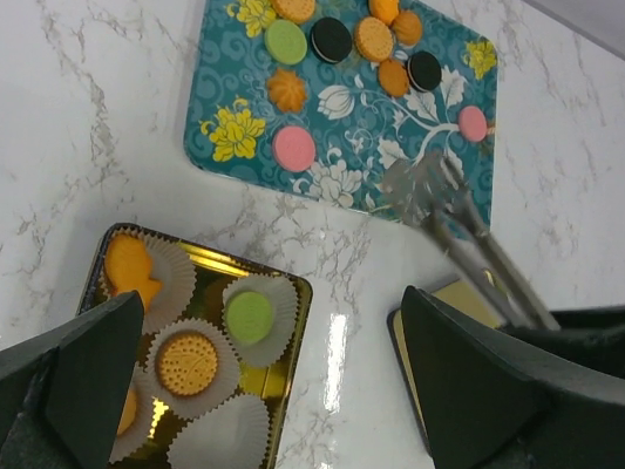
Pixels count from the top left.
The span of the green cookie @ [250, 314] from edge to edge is 4.4cm.
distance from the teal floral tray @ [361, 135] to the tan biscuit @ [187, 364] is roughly 29.0cm
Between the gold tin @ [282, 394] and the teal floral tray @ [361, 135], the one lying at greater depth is the teal floral tray.
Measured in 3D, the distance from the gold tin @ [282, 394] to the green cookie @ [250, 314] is 7.1cm.
